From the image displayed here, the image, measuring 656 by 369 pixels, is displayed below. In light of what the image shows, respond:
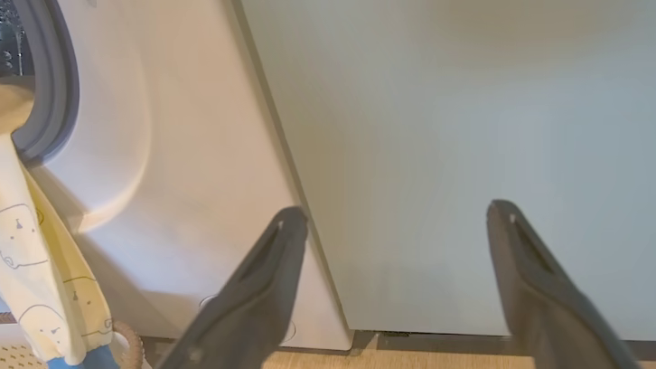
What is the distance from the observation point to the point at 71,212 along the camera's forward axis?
48.5cm

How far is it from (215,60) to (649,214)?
0.333 meters

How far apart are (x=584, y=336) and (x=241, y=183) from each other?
32.6 centimetres

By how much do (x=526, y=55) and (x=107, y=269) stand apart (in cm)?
47.8

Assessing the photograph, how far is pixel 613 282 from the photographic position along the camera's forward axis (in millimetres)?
363

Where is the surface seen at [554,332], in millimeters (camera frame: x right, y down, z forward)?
(39, 26, 71)

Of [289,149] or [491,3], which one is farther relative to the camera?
[289,149]

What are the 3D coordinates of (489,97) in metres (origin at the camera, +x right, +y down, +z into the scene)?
(0.103, -0.055, 0.267)

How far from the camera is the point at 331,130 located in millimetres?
315

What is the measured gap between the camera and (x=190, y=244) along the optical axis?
0.451m

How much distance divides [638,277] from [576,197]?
12.1 centimetres

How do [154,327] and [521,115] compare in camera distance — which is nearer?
[521,115]

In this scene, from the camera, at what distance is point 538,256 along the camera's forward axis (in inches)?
3.26

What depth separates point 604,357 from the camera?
0.208ft

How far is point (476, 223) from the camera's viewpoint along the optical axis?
34.8cm

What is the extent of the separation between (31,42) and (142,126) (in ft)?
0.316

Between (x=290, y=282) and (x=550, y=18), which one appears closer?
(x=290, y=282)

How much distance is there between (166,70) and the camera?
0.312 meters

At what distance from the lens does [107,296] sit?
56.8 centimetres

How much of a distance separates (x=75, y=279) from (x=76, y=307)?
2.9 cm

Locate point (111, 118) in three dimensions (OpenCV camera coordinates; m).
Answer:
(-0.173, -0.053, 0.381)

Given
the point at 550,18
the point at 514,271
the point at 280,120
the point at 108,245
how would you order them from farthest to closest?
the point at 108,245, the point at 280,120, the point at 550,18, the point at 514,271

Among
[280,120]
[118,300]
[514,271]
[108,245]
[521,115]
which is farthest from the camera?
[118,300]
